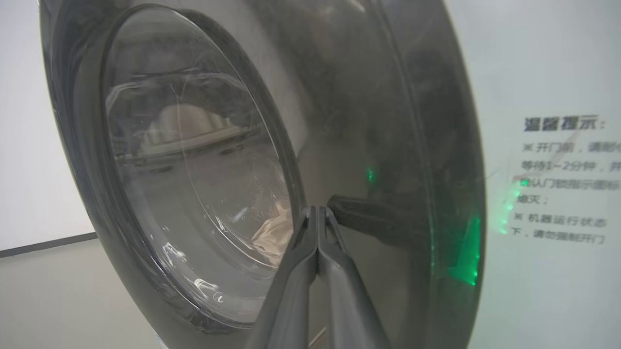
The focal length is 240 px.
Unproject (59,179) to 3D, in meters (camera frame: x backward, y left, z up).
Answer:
(-1.177, 1.286, -0.025)

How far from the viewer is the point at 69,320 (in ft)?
2.22

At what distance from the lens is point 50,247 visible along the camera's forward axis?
118.8cm

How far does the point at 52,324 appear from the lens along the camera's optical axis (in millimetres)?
665

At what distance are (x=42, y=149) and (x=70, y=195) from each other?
0.26 metres

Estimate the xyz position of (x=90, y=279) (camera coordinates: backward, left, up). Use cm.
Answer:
(-88.2, 84.0, -40.5)

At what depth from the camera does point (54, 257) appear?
1.09 meters

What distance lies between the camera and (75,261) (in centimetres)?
103.5

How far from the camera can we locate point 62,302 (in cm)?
76.0

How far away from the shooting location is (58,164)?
115.9cm

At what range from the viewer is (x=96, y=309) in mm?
717

